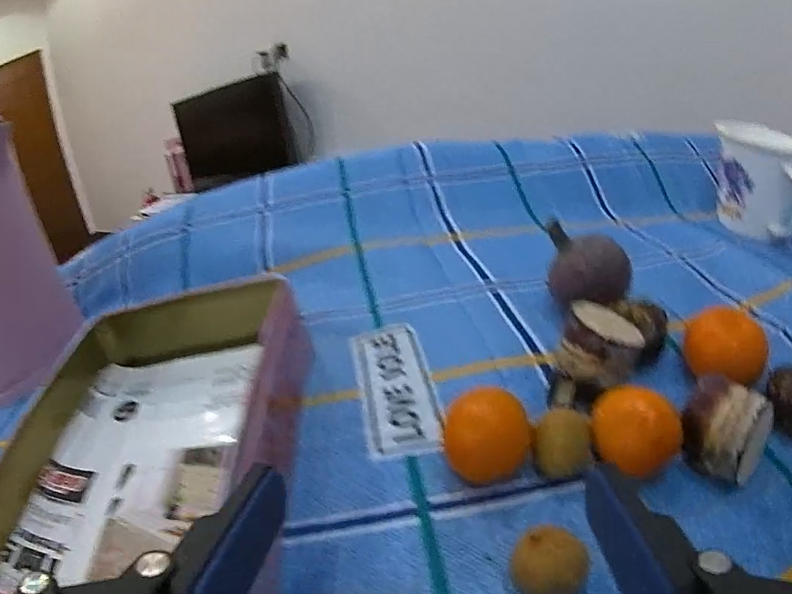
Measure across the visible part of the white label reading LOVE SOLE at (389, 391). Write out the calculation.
Real size ≈ 3.7 cm
Opposite edges: (361, 397), (433, 384)
Size in pixels = √((433 − 361)² + (397 − 384)²) = 73 px
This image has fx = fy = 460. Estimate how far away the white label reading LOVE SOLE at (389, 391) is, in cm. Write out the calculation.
Distance = focal length × real size / size in pixels = 460 × 3.7 / 73 = 23.3 cm
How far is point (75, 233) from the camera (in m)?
3.161
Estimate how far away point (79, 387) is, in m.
0.226
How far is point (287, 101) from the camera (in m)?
1.617
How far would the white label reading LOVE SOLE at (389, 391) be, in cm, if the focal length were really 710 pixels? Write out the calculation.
Distance = focal length × real size / size in pixels = 710 × 3.7 / 73 = 36.0 cm
